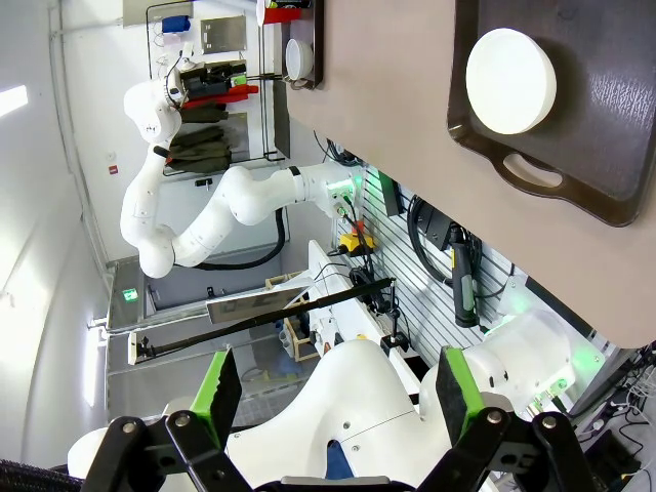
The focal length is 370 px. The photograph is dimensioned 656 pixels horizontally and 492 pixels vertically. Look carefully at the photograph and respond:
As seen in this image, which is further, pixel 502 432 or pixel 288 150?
pixel 288 150

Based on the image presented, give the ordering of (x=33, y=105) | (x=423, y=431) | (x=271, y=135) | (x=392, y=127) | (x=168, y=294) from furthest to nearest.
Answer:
(x=168, y=294)
(x=271, y=135)
(x=33, y=105)
(x=392, y=127)
(x=423, y=431)

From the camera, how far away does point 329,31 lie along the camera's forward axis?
0.767 metres

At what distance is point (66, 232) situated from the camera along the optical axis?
10.139ft

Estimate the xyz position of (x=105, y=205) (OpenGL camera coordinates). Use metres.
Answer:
(-2.634, 0.564, -3.720)

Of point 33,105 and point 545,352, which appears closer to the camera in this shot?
point 545,352

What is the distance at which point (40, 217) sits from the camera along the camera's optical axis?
2.606m

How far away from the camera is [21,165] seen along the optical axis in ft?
7.548

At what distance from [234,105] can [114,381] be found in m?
3.210

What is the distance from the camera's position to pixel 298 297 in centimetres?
119.5

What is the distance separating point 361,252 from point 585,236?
0.826 metres

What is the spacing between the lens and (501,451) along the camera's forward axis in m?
0.093

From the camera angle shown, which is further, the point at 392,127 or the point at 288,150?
the point at 288,150

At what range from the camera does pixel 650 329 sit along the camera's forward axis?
264 millimetres

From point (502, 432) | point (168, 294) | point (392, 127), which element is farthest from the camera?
point (168, 294)

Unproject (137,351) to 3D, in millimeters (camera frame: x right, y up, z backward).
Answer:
(-554, -275, -933)

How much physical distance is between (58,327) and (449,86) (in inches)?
140.83

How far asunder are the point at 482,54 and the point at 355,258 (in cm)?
89.9

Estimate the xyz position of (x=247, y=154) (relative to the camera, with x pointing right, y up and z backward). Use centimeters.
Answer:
(-100.1, 117.5, -418.2)

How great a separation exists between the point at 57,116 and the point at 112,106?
2.070 ft

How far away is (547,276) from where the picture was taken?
0.394 metres

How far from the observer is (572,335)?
1.648ft

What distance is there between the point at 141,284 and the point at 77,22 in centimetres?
309.9
